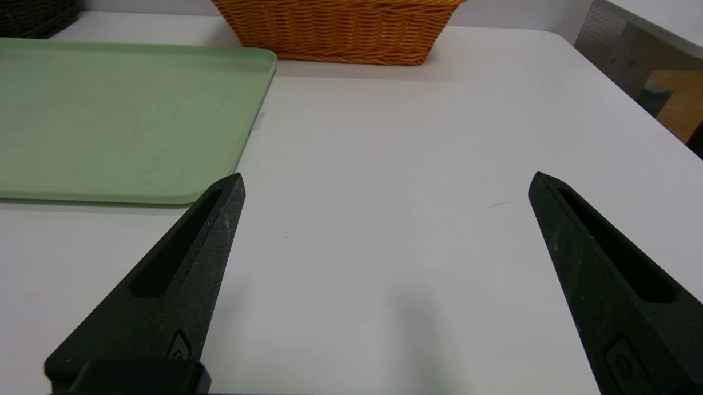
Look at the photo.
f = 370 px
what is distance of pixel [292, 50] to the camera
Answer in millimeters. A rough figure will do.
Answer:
around 445 mm
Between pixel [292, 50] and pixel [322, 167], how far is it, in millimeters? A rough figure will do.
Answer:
around 218 mm
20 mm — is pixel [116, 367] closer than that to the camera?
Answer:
nope
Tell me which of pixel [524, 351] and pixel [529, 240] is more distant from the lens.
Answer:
pixel [529, 240]
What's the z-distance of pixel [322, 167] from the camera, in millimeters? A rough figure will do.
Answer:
around 297 mm
